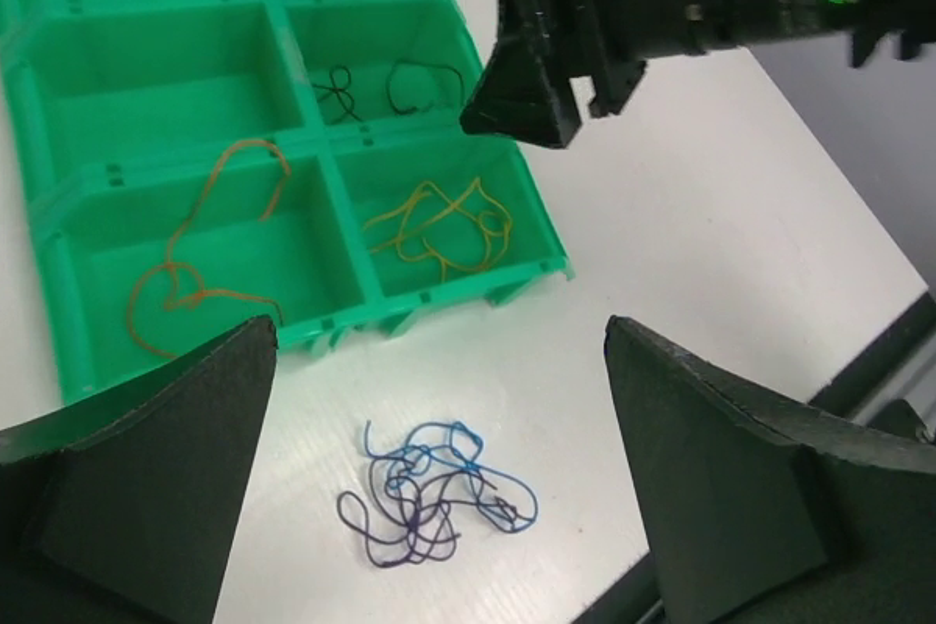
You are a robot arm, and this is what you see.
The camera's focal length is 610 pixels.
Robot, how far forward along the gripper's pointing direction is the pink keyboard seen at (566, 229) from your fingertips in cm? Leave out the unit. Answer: can't see any pink keyboard
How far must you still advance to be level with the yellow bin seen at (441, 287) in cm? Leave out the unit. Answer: no yellow bin in this image
